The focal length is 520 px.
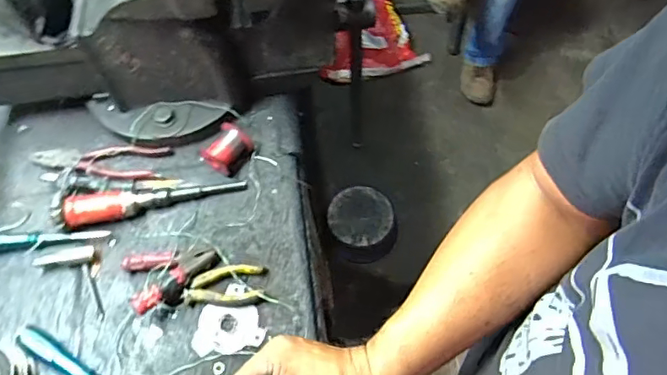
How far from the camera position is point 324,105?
1826 mm

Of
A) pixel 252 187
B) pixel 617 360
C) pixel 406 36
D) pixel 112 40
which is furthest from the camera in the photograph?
pixel 406 36

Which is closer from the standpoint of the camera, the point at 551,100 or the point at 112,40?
the point at 112,40

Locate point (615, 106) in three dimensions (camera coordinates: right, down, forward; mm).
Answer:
(177, -51, 319)

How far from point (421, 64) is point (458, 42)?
0.754ft

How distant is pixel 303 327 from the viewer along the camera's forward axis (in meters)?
0.65

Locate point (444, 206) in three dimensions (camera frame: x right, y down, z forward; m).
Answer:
(0.374, 0.063, 1.740)

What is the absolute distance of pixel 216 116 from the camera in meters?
0.76

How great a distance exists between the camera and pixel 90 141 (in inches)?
30.82

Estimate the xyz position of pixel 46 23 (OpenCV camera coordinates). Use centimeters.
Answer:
(-35.2, -20.2, 64.5)

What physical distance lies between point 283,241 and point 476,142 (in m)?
1.33

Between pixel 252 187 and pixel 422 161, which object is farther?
pixel 422 161

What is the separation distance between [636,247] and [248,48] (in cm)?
56.6

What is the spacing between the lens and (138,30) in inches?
24.79

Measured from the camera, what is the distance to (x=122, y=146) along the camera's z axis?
769 mm

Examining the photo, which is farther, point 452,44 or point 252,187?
point 452,44

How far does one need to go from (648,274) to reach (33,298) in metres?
0.68

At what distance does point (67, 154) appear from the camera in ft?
2.50

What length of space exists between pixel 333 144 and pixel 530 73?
91.5 cm

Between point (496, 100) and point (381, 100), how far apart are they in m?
0.45

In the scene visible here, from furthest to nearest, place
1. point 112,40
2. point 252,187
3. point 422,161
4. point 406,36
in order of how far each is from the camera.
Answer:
point 406,36 → point 422,161 → point 252,187 → point 112,40

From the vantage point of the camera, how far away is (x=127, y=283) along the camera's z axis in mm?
689

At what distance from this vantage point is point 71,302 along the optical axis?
2.206ft
